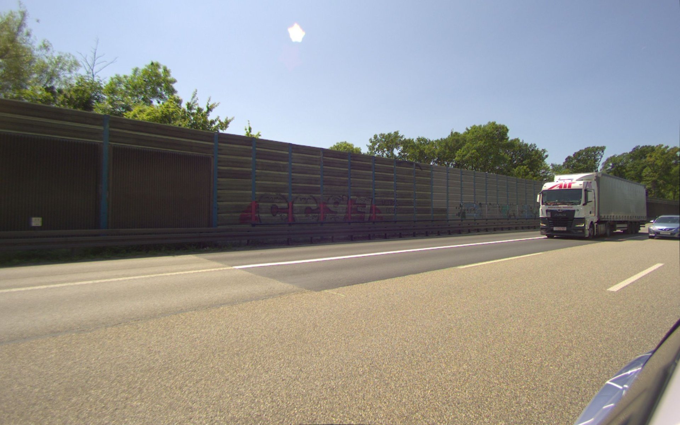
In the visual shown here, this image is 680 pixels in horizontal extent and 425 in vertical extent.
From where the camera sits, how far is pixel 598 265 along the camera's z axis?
32.4ft

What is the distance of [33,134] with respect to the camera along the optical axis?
450 inches

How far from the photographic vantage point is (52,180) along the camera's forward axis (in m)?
11.7

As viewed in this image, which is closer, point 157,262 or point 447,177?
point 157,262

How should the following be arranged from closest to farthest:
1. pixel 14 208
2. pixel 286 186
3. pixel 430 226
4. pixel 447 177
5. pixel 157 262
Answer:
pixel 157 262
pixel 14 208
pixel 286 186
pixel 430 226
pixel 447 177

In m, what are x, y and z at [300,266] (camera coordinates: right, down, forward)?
(-0.94, 1.52, 9.51)

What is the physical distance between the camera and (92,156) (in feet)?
40.7

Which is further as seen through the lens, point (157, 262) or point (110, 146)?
point (110, 146)

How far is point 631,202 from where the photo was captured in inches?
1037

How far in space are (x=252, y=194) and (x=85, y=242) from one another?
6.85 meters

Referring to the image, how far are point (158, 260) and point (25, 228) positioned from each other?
4.54 m

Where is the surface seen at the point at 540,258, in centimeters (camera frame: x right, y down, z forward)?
(674, 157, 1152)

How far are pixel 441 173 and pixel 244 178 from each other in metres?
15.7

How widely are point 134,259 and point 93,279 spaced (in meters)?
3.42

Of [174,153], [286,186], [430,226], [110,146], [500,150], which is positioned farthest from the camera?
[500,150]

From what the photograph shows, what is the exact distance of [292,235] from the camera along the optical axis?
16.0m

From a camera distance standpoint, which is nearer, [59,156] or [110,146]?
[59,156]

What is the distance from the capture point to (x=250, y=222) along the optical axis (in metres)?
16.2

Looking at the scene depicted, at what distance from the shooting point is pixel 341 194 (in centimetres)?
1984

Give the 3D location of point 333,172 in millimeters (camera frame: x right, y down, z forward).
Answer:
(-111, -1904, 19493)

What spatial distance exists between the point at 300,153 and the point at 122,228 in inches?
346

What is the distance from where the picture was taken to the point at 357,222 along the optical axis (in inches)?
807

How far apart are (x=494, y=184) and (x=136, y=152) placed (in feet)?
92.6
